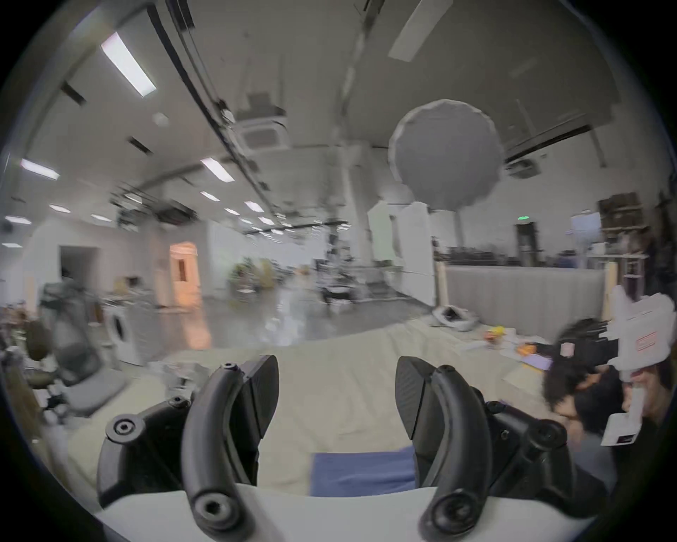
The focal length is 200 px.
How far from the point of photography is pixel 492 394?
1.448ft

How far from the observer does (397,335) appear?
111.2 centimetres

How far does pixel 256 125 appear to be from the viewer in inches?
97.61

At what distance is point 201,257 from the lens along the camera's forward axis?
242.48 inches

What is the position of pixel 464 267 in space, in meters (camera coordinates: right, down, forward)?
(0.810, -0.030, 1.124)

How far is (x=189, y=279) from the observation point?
19.590 feet

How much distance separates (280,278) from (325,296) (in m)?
3.380

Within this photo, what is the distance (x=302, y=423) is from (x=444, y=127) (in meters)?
1.645

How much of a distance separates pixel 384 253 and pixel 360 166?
12.270 feet

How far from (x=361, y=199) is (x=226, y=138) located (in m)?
4.510

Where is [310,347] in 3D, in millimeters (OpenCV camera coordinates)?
(-163, 437, 1113)

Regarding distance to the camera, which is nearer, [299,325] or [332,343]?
[332,343]

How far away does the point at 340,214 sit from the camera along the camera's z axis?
767.2 centimetres

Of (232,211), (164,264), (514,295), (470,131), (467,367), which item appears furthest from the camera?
(232,211)

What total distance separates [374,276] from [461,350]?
5.210 m

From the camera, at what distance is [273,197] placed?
24.928ft

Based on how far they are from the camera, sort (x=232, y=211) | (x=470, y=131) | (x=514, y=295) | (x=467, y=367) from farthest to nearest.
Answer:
1. (x=232, y=211)
2. (x=470, y=131)
3. (x=514, y=295)
4. (x=467, y=367)

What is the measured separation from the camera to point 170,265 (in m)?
5.701

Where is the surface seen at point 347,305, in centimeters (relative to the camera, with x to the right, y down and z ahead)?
(16.9, 63.9, 378.4)

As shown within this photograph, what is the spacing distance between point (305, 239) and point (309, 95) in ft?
16.063

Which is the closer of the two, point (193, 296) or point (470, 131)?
point (470, 131)

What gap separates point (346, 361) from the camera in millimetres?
897

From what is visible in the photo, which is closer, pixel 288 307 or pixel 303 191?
pixel 288 307
